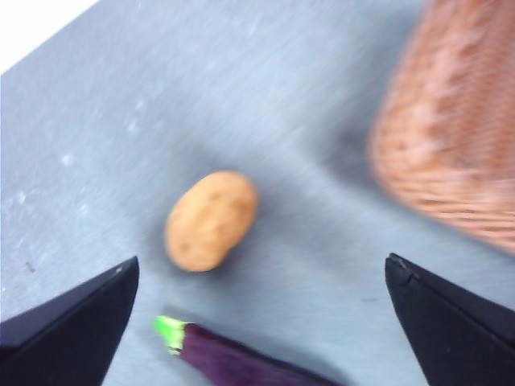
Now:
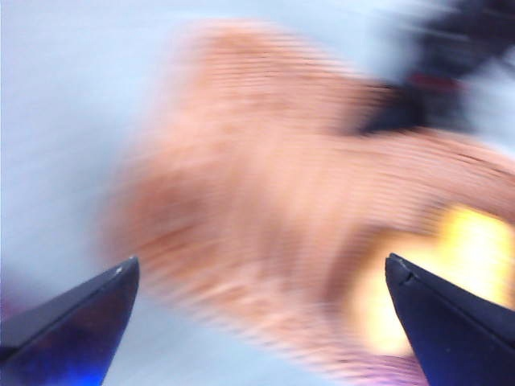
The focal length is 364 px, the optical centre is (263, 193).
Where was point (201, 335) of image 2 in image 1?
hidden
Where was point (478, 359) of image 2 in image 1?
on the gripper
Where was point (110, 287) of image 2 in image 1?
on the gripper
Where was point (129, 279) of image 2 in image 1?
on the gripper
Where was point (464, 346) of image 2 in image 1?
on the gripper
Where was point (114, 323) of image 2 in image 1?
on the gripper
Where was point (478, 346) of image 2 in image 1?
on the gripper
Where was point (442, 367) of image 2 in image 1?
on the gripper
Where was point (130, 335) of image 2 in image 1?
on the gripper
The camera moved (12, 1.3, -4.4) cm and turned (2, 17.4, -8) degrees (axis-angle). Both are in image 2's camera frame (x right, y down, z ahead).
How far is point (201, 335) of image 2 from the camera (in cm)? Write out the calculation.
Same point in image 1: hidden, so can't triangulate
Depth ~ 34.2 cm
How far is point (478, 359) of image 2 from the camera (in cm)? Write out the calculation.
Same point in image 1: it moves with the camera, so can't triangulate
Depth ~ 7.0 cm
